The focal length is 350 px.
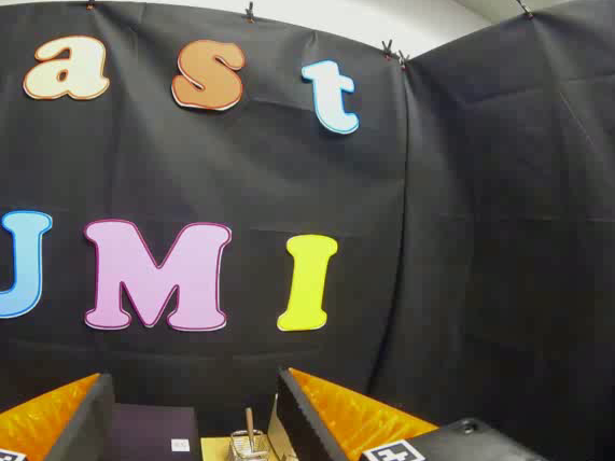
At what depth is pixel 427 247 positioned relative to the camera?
106.6 centimetres

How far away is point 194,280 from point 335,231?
1.338 ft

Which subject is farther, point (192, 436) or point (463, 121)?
point (463, 121)

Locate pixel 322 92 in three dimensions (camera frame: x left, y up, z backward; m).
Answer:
(-0.070, 0.475, -1.005)

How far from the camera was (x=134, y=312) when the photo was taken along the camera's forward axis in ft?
2.36

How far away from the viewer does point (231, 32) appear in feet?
2.91

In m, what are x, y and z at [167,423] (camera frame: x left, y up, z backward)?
(0.219, -0.401, -0.506)

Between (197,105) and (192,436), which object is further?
(197,105)

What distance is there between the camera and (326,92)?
1.01 meters

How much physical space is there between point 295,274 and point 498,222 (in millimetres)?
604

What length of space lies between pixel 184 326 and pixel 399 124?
3.201 ft

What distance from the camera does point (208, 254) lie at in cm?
80.3

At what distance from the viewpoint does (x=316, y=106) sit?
0.99 metres

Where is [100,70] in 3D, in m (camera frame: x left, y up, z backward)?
(0.500, 0.488, -0.709)

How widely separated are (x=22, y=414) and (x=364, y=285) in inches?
38.30

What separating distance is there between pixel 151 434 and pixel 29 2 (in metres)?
1.36

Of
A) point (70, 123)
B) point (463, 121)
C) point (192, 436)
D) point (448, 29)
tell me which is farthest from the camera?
point (448, 29)

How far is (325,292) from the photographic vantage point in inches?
37.13

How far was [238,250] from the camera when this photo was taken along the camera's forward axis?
0.84 m

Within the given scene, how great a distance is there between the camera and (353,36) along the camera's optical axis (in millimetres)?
1153

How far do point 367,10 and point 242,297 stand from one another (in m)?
1.40

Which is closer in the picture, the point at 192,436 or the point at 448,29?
the point at 192,436

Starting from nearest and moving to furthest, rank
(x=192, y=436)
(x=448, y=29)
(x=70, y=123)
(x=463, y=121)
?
(x=192, y=436) < (x=70, y=123) < (x=463, y=121) < (x=448, y=29)
